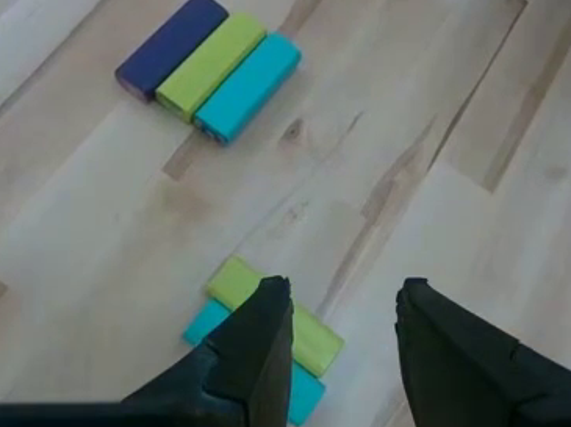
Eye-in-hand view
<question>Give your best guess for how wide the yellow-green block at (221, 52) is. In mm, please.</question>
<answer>Approx. 23 mm</answer>
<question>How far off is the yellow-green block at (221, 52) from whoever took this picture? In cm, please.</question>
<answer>Approx. 30.1 cm</answer>
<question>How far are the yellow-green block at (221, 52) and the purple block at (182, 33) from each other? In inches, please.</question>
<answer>Approx. 1.0 in</answer>
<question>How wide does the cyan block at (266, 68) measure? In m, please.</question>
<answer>Approx. 0.027 m</answer>
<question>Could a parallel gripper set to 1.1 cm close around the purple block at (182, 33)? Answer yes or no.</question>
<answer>No</answer>
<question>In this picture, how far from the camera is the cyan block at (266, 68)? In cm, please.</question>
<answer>Approx. 30.3 cm</answer>
